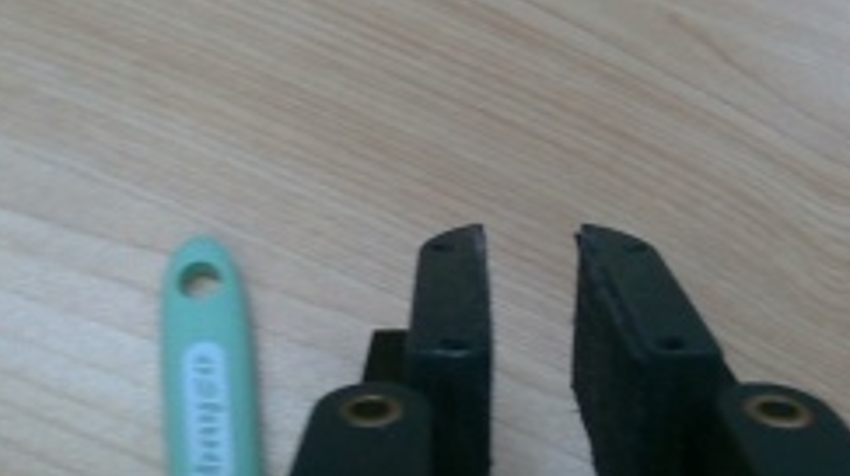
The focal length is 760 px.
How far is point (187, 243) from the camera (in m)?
0.143
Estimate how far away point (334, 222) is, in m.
0.150
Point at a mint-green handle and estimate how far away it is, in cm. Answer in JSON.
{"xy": [215, 442], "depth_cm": 12.6}
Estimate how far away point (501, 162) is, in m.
0.161
